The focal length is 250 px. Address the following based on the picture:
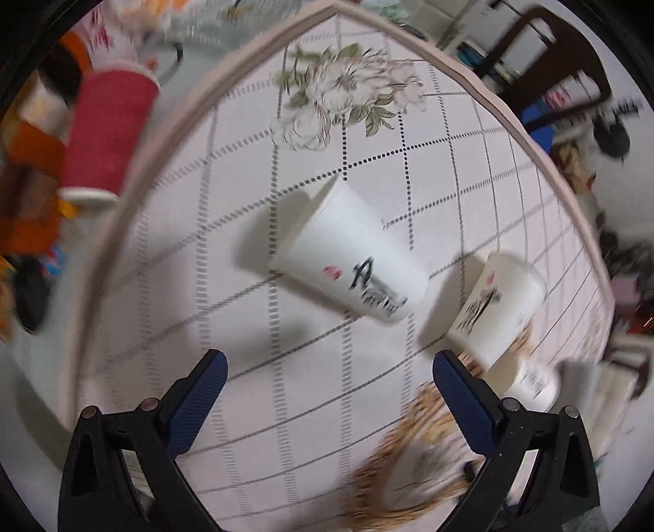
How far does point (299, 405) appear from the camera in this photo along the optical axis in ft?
0.63

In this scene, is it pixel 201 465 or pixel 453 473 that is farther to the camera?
pixel 453 473

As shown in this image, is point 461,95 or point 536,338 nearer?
point 461,95

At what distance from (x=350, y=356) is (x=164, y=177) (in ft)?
0.71

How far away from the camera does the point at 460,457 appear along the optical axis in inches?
9.15

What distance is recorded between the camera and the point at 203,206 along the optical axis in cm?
17.3

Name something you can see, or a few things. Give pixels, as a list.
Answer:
- dark wooden chair (556, 53)
- red paper cup (106, 131)

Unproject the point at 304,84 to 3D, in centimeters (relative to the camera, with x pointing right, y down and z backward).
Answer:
(-2.3, -17.8, -18.3)

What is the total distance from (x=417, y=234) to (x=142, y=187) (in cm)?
24.3

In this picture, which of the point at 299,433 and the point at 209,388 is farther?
the point at 299,433

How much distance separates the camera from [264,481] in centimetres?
18.8

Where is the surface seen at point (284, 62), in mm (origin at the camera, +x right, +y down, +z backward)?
(-43, -212, -178)

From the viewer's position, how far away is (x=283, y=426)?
0.19m

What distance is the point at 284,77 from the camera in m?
0.18

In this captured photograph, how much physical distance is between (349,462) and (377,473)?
0.04 metres

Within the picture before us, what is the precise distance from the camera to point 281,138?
182 millimetres

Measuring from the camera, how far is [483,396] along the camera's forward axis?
71mm

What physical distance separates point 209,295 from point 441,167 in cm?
23.6
